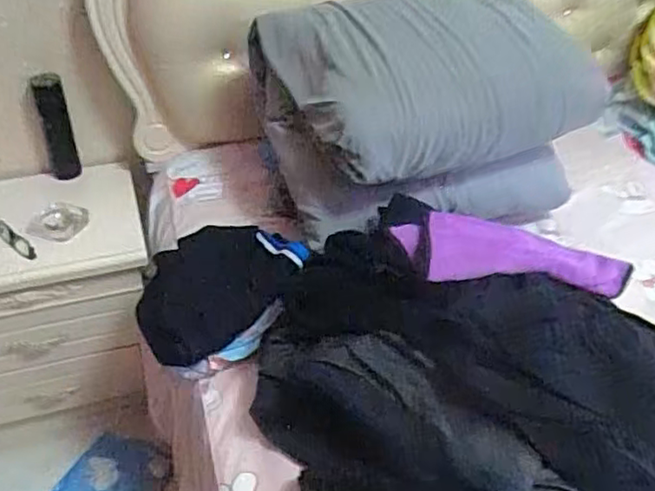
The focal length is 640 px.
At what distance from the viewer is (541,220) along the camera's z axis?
122.8 centimetres

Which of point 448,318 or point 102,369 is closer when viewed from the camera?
point 448,318

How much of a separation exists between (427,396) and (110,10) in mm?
1069

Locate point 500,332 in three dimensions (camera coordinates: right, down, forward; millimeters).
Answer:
(210, 107, 801)

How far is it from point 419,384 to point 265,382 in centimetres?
21.2

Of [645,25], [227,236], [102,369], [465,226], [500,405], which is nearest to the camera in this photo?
[500,405]

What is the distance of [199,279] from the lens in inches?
43.65

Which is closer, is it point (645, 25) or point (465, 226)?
point (465, 226)

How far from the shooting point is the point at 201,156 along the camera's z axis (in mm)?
1346

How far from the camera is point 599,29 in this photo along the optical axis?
5.038ft

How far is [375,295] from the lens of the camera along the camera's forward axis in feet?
2.760

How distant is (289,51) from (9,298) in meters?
0.713

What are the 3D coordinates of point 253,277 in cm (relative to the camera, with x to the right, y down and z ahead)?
(-12.6, 5.4, 108.0)

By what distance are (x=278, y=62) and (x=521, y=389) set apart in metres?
0.781

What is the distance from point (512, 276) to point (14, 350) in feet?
3.212

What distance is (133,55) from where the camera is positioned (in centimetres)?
145.2

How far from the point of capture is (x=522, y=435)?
2.487 feet

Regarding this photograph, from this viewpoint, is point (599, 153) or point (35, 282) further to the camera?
point (599, 153)

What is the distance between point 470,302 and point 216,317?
449 millimetres

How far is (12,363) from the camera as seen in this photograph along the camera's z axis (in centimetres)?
126.3

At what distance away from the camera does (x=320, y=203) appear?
107.6cm

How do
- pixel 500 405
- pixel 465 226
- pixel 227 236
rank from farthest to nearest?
pixel 227 236
pixel 465 226
pixel 500 405

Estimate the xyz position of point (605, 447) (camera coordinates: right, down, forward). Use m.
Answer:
(0.315, 0.230, 0.754)
